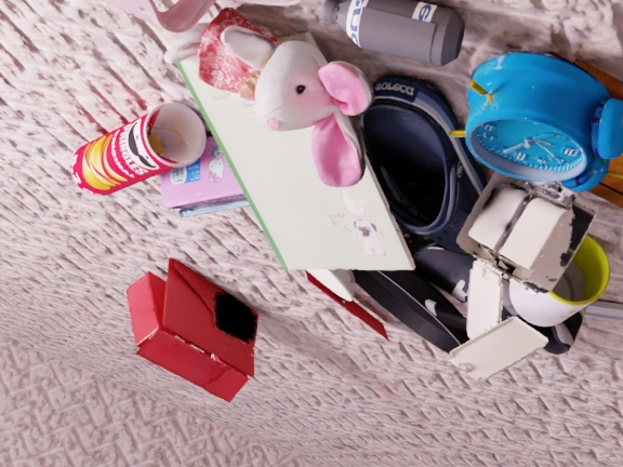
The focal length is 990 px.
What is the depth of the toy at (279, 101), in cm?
84.3
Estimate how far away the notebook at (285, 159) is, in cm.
96.5
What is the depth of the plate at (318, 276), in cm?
118.9
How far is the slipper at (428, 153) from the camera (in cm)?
96.1
